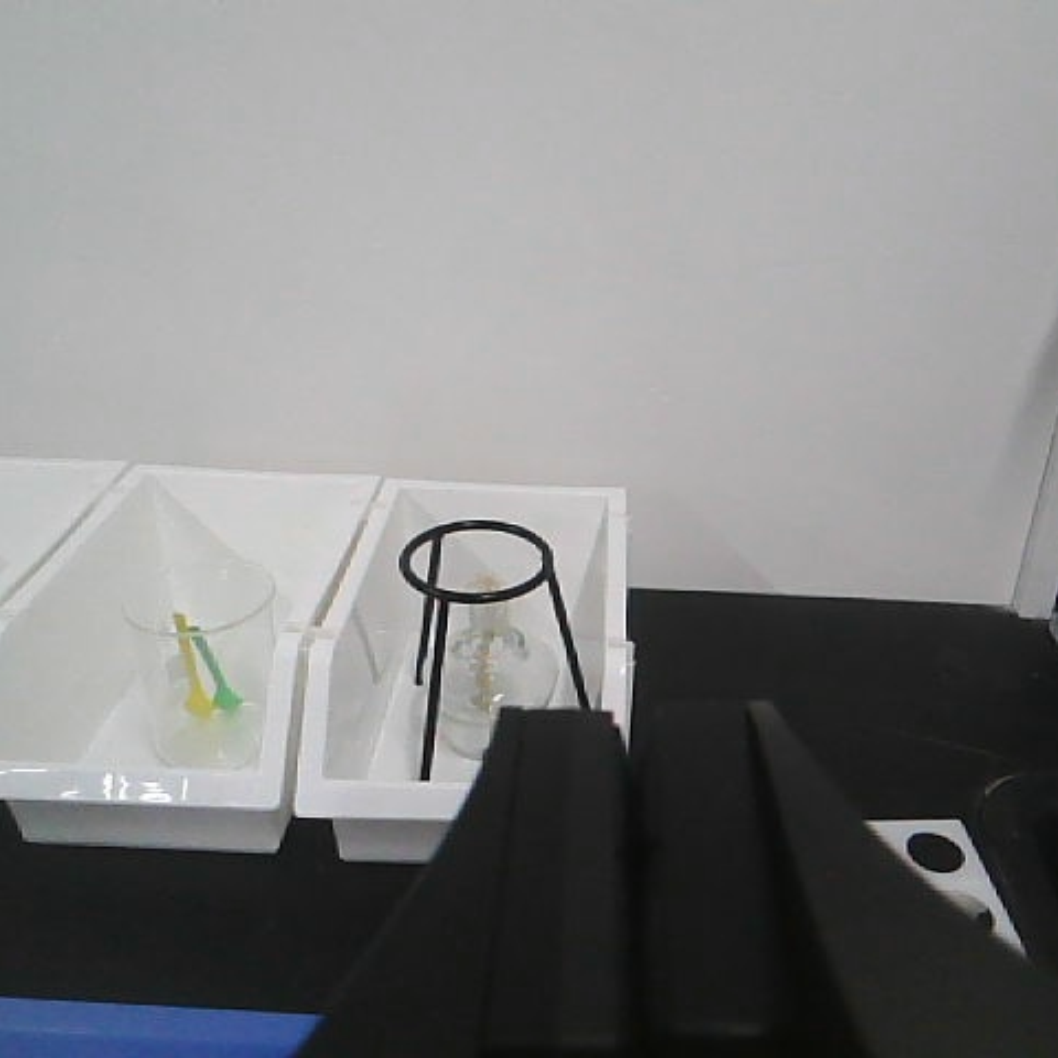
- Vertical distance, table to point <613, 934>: 38.0 centimeters
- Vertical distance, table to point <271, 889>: 0.0 centimeters
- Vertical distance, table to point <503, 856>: 37.8 centimeters
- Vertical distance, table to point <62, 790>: 5.9 centimeters
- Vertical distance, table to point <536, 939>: 38.0 centimeters
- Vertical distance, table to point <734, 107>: 33.3 centimeters
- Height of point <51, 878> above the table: 0.0 centimeters
